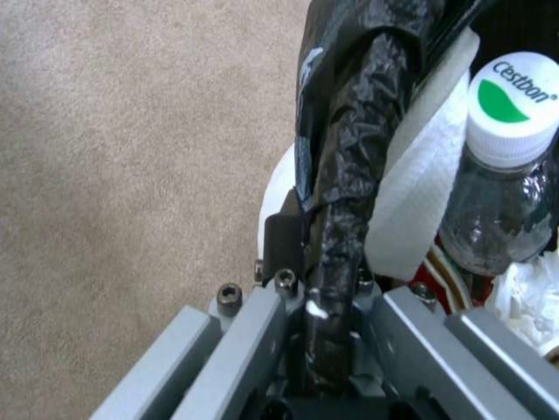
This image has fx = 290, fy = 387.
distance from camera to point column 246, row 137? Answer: Approx. 62.7 centimetres.
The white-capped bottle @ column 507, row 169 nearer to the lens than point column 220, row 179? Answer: Yes.
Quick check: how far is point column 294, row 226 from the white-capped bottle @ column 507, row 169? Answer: Approx. 9.3 centimetres.
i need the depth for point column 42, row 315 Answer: Approx. 40.1 centimetres.
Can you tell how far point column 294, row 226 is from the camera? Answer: Approx. 11.9 centimetres.
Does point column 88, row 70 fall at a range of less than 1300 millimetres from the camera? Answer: Yes.
